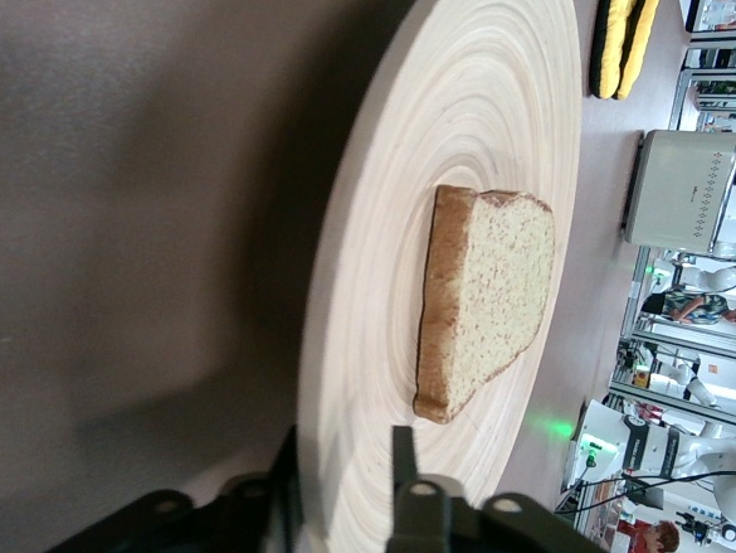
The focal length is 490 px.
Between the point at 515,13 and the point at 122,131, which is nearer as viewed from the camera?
the point at 122,131

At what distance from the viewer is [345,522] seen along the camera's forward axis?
0.16 meters

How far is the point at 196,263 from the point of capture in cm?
14.3

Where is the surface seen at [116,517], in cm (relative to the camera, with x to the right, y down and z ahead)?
(-5.6, 5.4, 10.8)

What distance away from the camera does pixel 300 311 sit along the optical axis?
0.614ft

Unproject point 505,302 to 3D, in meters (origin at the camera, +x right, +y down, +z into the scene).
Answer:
(0.082, 0.016, 0.290)

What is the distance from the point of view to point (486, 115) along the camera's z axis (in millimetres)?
239

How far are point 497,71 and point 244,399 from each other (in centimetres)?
18.0

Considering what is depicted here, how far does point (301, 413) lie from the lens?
12.1 cm

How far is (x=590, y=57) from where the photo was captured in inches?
19.82

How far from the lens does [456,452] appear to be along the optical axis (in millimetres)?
289

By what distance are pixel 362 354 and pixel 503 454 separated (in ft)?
0.73

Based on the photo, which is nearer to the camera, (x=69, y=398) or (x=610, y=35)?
(x=69, y=398)

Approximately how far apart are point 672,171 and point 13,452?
1159mm

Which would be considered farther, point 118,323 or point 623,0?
point 623,0

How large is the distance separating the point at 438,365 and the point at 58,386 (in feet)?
0.54

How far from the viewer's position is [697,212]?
0.98 meters
